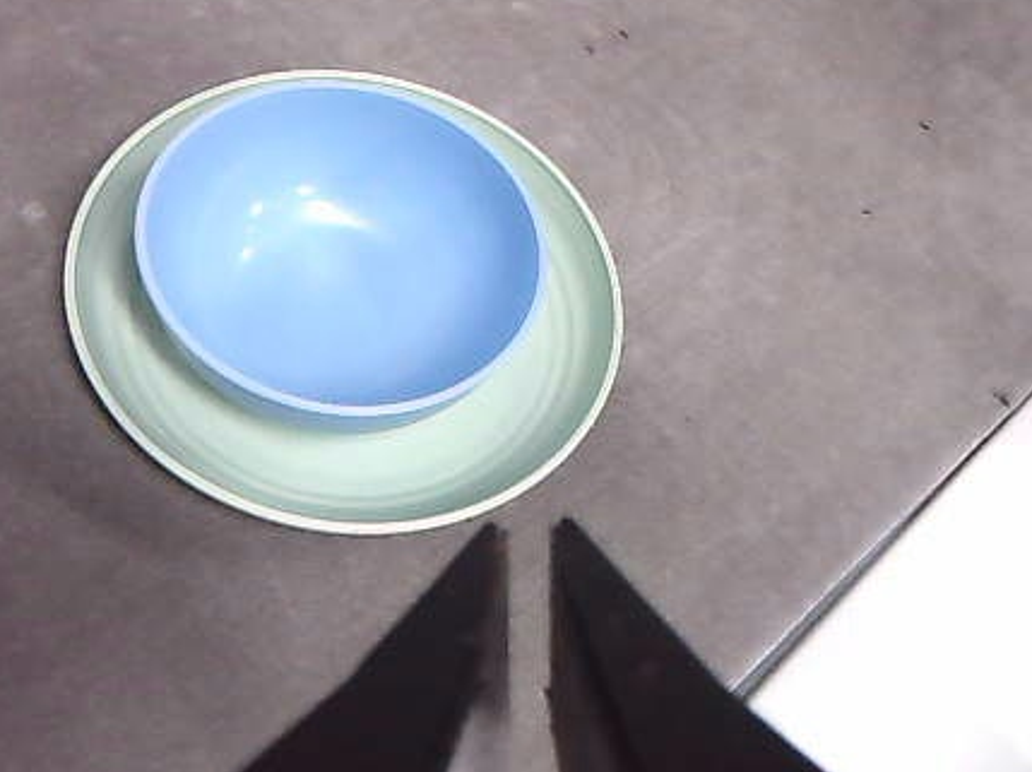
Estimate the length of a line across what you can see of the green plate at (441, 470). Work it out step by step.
Real size ≈ 20.2 cm
Opposite edges: (66, 301), (619, 301)
Apparent size = 619 - 66 = 553 px
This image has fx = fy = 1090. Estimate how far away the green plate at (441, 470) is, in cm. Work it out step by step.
Depth = focal length · real size / apparent size = 1090 · 20.2 / 553 = 39.8 cm
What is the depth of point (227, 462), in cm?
36.5
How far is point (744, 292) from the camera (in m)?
0.473
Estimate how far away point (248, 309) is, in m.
0.397
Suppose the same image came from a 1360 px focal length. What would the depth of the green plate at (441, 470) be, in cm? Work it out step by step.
Depth = focal length · real size / apparent size = 1360 · 20.2 / 553 = 49.7 cm
